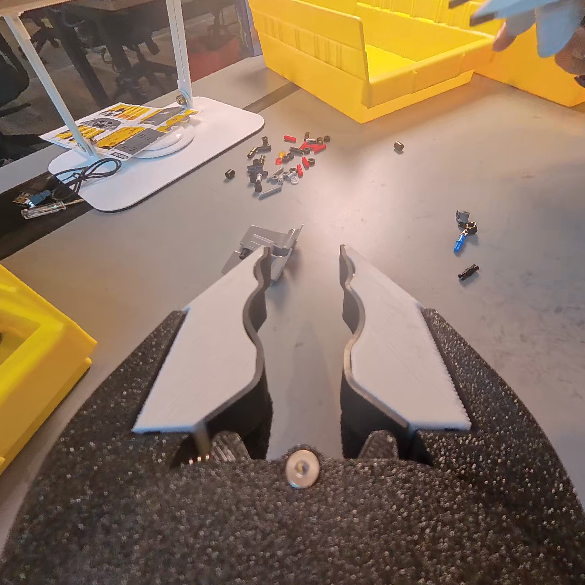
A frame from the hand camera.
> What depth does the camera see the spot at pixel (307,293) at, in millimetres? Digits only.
219
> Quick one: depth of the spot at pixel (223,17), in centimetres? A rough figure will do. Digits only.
168
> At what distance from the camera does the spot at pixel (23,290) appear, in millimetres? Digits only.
148
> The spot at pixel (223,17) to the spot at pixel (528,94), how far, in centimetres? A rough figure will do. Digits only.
201
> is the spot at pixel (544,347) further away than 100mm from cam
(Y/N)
Y
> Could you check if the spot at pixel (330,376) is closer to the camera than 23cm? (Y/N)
Y
